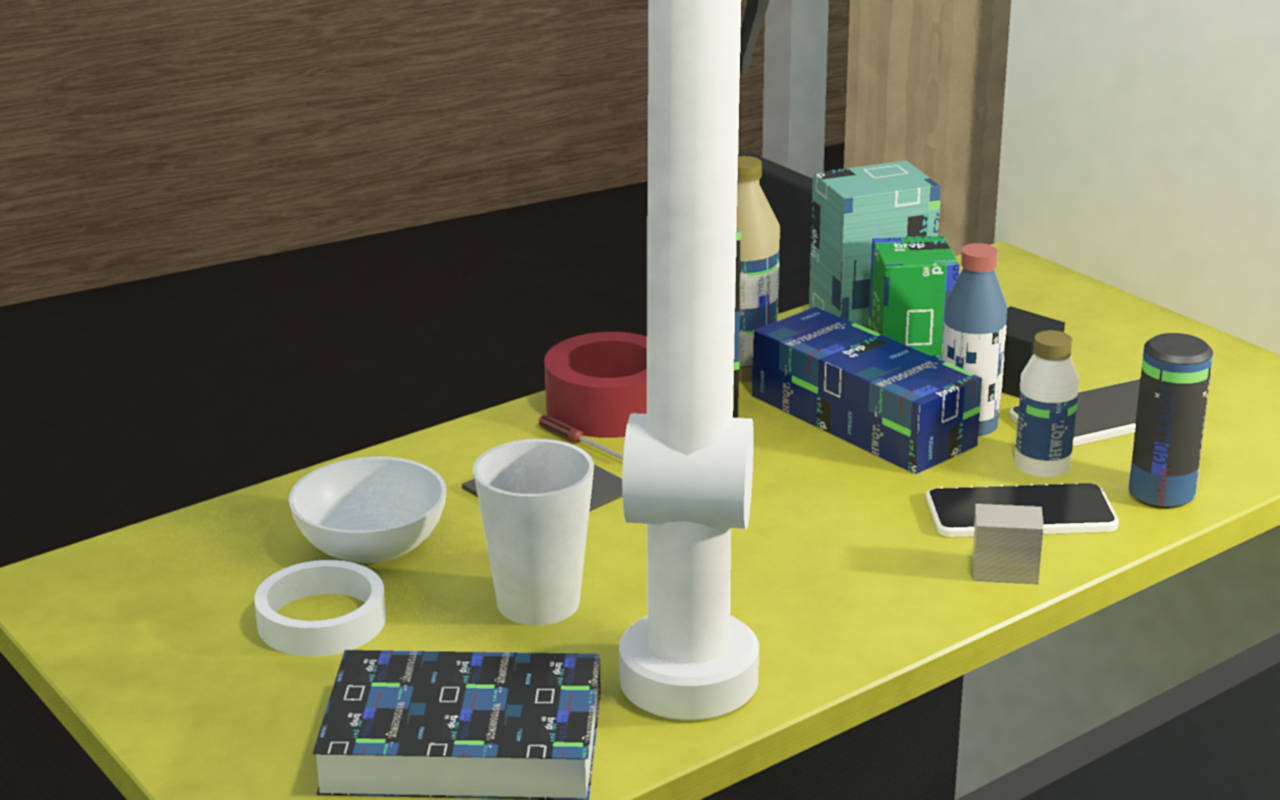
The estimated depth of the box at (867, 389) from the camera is 1.73 m.
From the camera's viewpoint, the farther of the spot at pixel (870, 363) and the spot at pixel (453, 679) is the spot at pixel (870, 363).
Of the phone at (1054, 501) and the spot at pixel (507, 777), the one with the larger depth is the phone at (1054, 501).
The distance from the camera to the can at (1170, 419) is 1.62 m.
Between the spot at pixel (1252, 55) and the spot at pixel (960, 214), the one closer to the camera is the spot at pixel (1252, 55).
